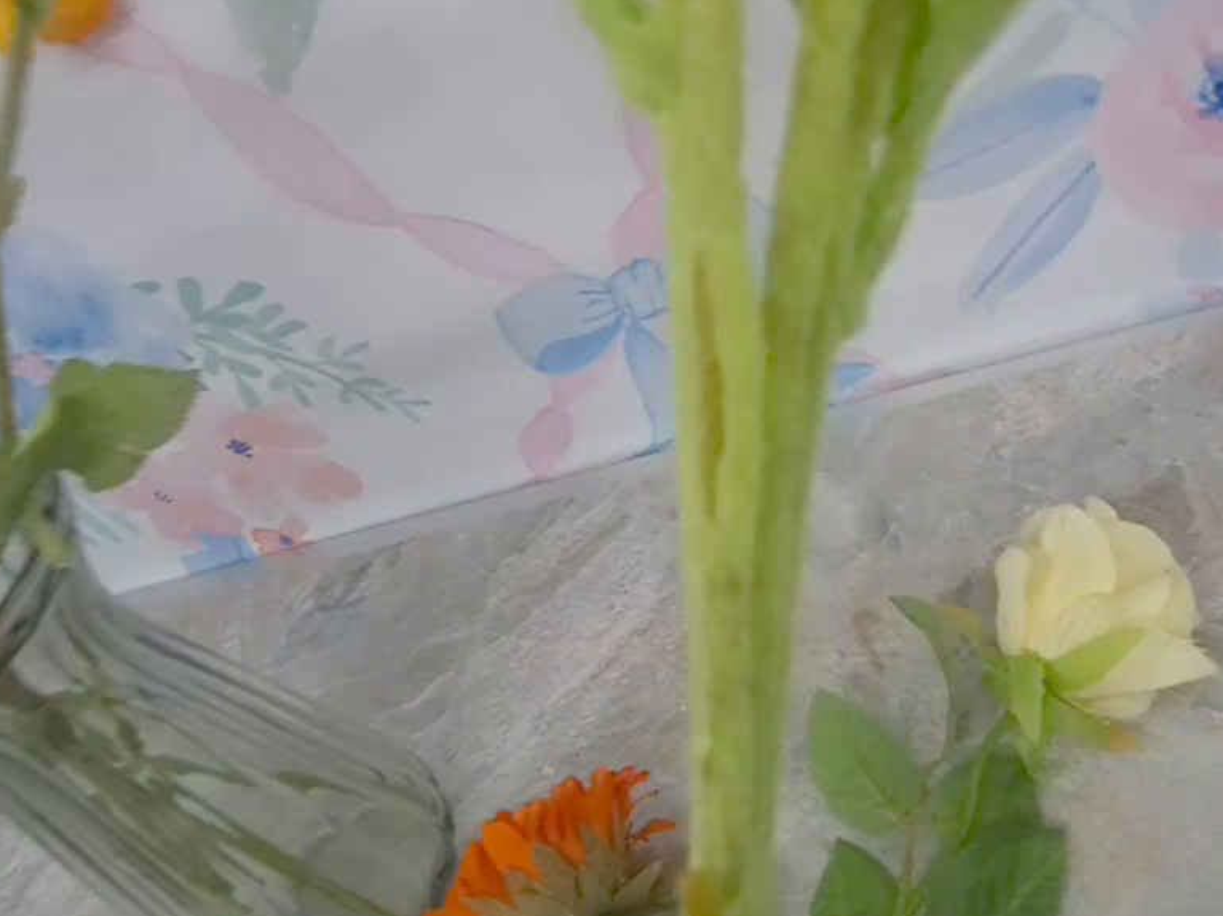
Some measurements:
Edge to edge, the cream rose at (1084, 576) spans 6 cm.
